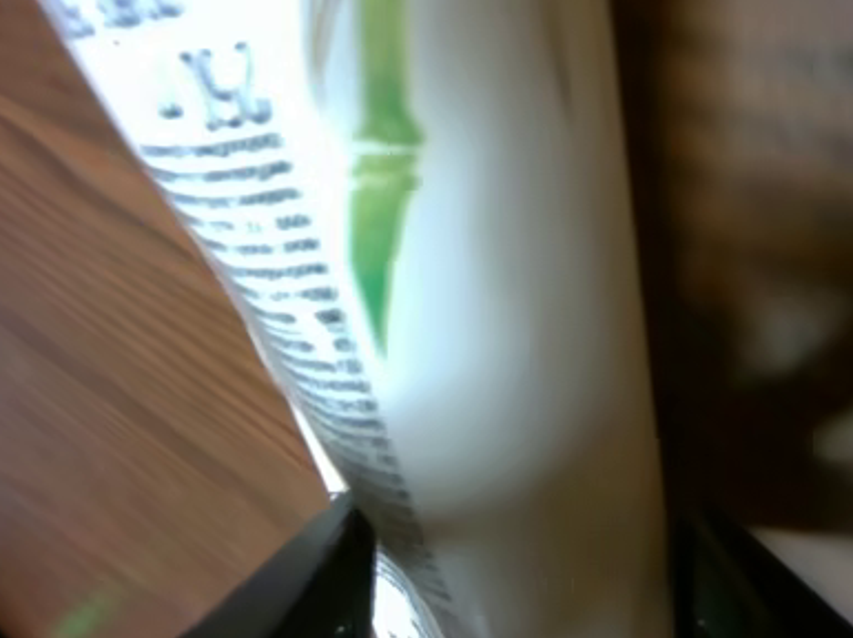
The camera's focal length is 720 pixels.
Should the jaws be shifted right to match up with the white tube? nope
